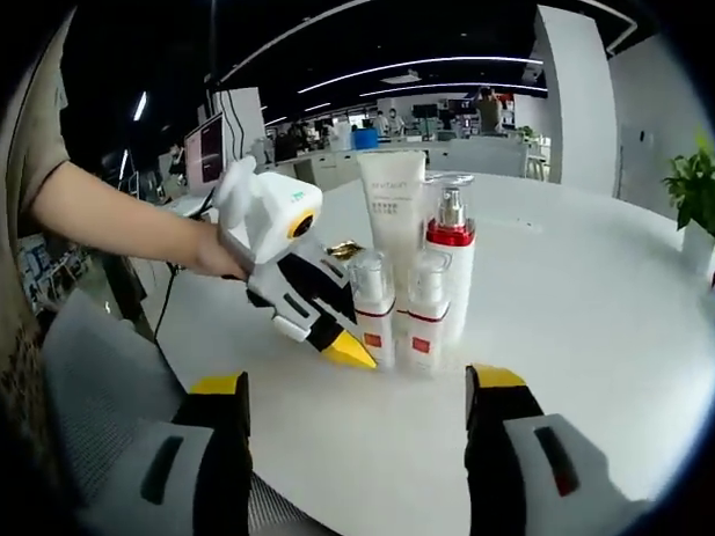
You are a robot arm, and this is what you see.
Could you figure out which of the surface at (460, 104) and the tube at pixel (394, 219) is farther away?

The surface at (460, 104).

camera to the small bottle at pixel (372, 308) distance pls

About 17.5 centimeters.

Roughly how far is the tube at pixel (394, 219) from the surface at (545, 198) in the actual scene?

About 70.2 centimeters.

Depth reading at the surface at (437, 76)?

About 390.9 centimeters.

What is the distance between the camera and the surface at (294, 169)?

About 358.5 centimeters.

